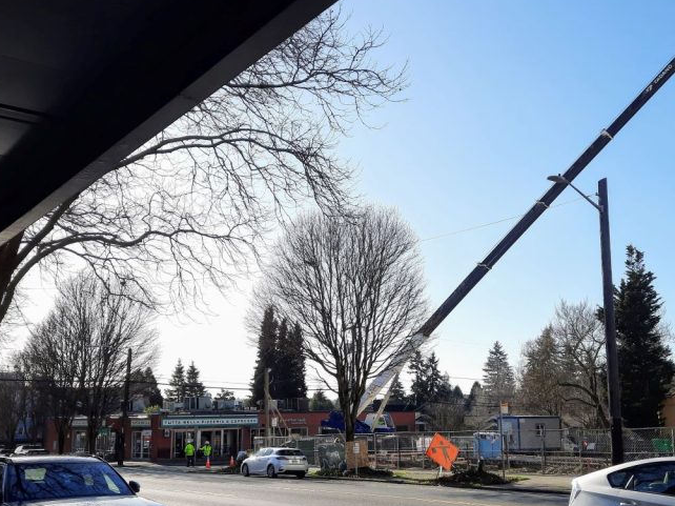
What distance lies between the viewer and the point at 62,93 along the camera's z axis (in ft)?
17.7

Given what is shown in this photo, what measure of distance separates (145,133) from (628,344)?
5248 cm

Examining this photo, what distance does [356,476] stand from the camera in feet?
113

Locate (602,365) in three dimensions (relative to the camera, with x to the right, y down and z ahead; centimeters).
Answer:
(1869, 792, 5604)

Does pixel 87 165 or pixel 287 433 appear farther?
pixel 287 433

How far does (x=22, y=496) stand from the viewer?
909 cm

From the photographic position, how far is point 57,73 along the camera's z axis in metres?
5.13

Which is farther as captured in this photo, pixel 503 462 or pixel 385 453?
pixel 385 453

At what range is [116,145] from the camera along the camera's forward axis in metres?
5.56

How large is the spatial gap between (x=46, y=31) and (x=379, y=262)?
3308 centimetres

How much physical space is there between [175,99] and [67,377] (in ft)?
173

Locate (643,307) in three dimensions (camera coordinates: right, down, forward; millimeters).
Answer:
(20572, 3674, 53488)

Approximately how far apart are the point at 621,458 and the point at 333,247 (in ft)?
61.8

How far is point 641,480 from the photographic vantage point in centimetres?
897

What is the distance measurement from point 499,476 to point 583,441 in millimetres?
4165

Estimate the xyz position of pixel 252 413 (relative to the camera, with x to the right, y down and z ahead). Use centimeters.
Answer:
(-714, 1364, 6845)

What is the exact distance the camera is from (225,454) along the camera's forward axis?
6472 cm

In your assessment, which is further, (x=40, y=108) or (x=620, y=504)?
(x=620, y=504)

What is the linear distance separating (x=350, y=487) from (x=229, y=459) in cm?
2965

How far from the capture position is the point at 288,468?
36.9m

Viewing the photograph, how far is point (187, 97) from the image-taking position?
15.9ft

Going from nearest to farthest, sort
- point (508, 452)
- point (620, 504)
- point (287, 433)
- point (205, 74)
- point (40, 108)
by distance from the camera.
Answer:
point (205, 74)
point (40, 108)
point (620, 504)
point (508, 452)
point (287, 433)

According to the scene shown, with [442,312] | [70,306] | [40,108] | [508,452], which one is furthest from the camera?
[70,306]
